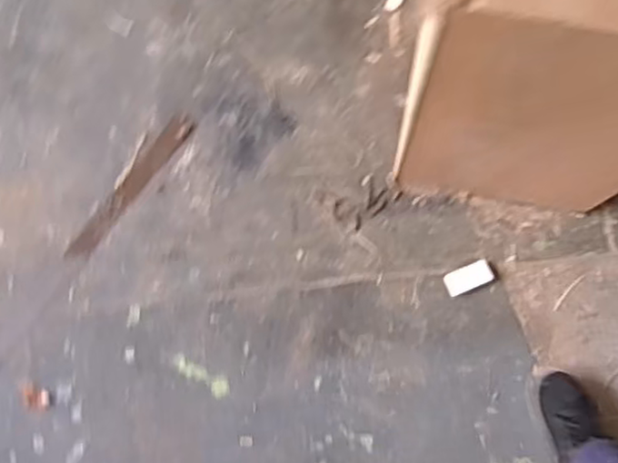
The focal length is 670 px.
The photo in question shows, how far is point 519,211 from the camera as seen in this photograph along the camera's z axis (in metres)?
1.300

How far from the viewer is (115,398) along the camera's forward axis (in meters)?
1.280

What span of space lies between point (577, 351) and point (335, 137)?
24.74 inches

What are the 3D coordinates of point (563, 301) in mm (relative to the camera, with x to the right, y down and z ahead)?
(492, 136, 1277)

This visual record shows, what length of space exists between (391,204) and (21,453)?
839 millimetres

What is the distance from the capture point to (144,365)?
1.294 metres

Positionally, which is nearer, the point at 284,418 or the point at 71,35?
the point at 284,418

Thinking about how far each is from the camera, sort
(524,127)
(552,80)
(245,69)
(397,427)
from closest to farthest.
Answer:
(552,80) < (524,127) < (397,427) < (245,69)

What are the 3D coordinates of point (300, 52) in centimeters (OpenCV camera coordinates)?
(-1.8, -37.4, 139.8)

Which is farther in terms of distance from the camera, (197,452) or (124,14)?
(124,14)

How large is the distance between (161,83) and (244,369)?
61.0cm

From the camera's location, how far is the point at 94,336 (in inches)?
51.20

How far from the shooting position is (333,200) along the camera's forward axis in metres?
1.321

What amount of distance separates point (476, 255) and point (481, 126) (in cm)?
40.0

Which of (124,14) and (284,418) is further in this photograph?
(124,14)

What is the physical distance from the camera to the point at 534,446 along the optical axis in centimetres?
121.9

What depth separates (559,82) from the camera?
807mm

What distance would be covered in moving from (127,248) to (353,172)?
18.49 inches

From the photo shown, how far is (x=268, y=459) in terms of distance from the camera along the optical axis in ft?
4.104

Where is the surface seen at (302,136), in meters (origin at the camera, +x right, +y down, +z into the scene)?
(-0.014, -0.193, 1.360)

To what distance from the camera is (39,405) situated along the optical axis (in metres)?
1.276

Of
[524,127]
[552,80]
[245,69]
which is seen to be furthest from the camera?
[245,69]

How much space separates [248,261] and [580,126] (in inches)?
25.74
